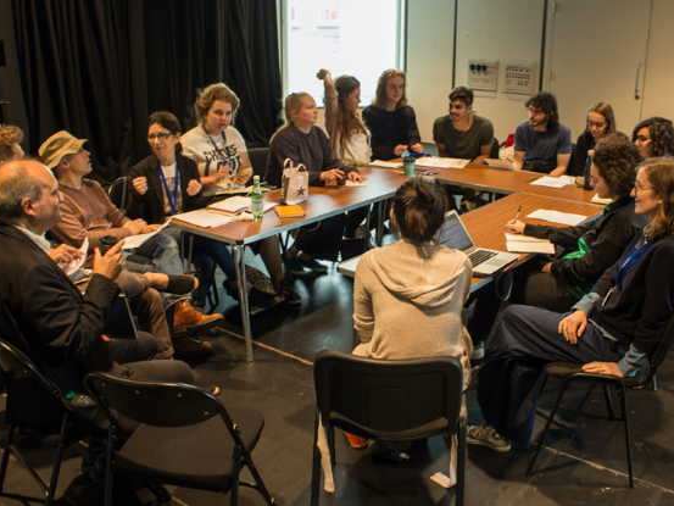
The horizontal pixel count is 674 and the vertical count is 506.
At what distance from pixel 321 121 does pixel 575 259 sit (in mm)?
5879

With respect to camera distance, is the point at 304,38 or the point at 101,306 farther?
the point at 304,38

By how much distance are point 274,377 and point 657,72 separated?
563cm

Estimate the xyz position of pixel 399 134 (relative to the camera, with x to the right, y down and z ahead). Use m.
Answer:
(0.51, -0.97, 5.20)

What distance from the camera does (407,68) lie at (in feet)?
27.7

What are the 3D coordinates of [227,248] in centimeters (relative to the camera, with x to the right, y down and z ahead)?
(-65, -3, 383)

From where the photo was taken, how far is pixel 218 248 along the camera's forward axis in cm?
373

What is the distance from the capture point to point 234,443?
5.91 ft

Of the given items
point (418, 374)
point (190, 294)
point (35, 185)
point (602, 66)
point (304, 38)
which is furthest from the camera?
point (304, 38)

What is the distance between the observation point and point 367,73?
336 inches

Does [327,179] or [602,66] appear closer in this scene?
[327,179]

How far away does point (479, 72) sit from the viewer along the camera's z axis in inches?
308

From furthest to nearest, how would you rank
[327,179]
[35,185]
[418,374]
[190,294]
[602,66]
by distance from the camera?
[602,66], [327,179], [190,294], [35,185], [418,374]

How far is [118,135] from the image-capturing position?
260 inches

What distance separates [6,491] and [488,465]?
1771 mm

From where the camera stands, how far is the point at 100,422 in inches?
78.7

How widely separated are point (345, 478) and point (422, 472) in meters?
0.29

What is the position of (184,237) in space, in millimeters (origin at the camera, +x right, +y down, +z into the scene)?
(-830, -87, 3512)

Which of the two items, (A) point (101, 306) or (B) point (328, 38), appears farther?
(B) point (328, 38)

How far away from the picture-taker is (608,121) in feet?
14.1

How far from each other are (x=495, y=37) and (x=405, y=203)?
627cm

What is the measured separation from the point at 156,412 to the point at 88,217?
1794 millimetres

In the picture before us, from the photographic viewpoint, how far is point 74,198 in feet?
10.5
